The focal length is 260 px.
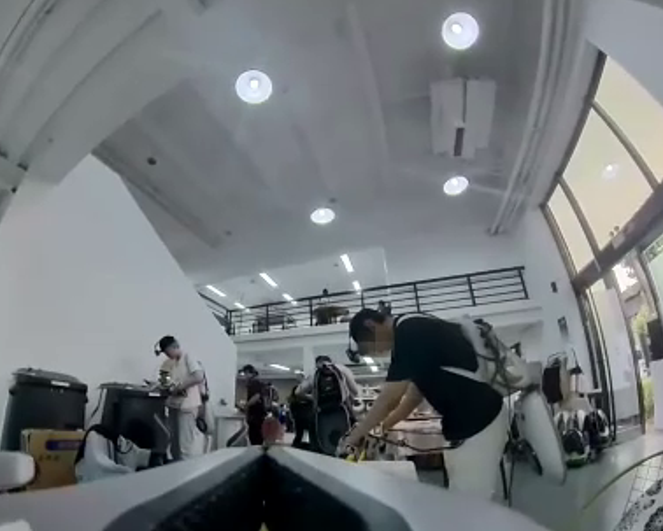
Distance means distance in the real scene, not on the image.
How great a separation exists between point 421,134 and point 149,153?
557.3cm

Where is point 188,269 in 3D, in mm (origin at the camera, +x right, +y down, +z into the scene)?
(-4042, -16, 6906)

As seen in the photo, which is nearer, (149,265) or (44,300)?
(44,300)

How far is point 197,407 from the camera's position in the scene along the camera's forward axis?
214.2cm

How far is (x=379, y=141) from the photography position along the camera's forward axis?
17.356 feet

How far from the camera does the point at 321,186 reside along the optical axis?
20.254 ft

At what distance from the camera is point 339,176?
5.949 metres

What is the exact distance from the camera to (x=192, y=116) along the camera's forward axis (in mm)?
4523

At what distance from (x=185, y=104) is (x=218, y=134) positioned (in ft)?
2.863

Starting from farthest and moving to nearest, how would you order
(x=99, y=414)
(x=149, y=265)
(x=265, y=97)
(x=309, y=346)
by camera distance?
(x=309, y=346) → (x=265, y=97) → (x=149, y=265) → (x=99, y=414)

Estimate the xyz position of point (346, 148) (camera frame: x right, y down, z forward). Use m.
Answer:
(0.352, -2.364, 5.408)

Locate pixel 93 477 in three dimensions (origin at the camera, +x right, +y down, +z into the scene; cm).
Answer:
(-105.6, 95.0, 64.7)

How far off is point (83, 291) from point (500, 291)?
6.980m

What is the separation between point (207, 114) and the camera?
4576mm

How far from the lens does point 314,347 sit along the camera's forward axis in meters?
5.952

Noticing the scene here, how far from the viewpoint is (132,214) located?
112.42 inches

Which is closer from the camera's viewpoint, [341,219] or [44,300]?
[44,300]

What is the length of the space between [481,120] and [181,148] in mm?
5606

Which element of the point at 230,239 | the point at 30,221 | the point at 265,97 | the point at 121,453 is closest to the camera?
the point at 121,453

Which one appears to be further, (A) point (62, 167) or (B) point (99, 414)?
(B) point (99, 414)

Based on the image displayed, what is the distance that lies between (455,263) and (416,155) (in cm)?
258.0

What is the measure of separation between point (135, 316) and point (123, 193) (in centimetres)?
165.3

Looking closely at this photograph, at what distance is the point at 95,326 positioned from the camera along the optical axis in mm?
1842
